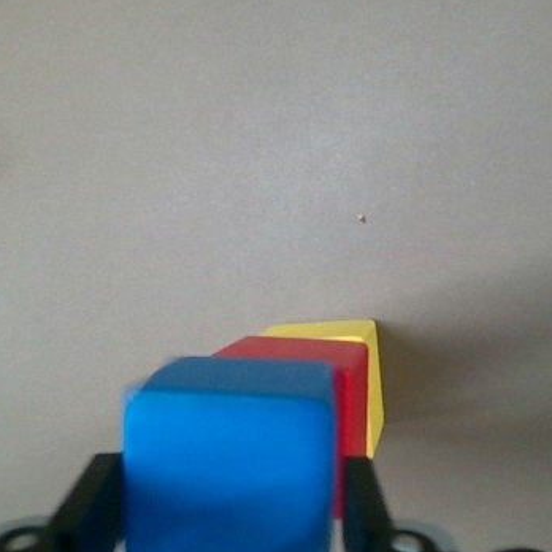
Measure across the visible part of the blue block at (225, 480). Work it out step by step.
Real size ≈ 4.8 cm
Edge pixels: (122, 477), (336, 484)
Apparent size = √((336 - 122)² + (484 - 477)²) = 214 px
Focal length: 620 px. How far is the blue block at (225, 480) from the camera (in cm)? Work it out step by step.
Depth = focal length × real size / apparent size = 620 × 4.8 / 214 = 13.9 cm
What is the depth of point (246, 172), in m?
0.296
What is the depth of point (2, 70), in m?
0.327
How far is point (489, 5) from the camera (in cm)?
26.4
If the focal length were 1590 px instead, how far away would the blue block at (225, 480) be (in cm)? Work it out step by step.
Depth = focal length × real size / apparent size = 1590 × 4.8 / 214 = 35.7 cm
